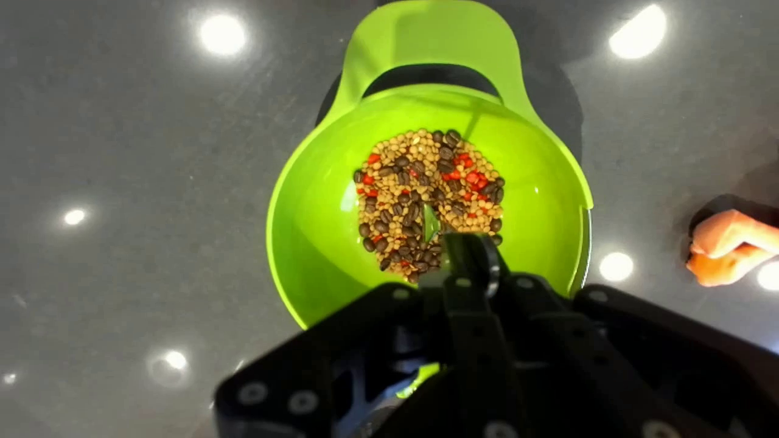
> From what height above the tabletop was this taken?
321 mm.
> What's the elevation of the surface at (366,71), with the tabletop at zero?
86 mm.
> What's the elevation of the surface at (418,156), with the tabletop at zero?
16 mm.
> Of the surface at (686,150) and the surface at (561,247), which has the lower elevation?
The surface at (686,150).
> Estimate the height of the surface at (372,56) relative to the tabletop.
86 mm.
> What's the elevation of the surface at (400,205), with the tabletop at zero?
16 mm.
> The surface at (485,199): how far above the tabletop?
15 mm.
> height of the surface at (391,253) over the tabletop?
18 mm.
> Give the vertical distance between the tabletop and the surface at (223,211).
0 mm.
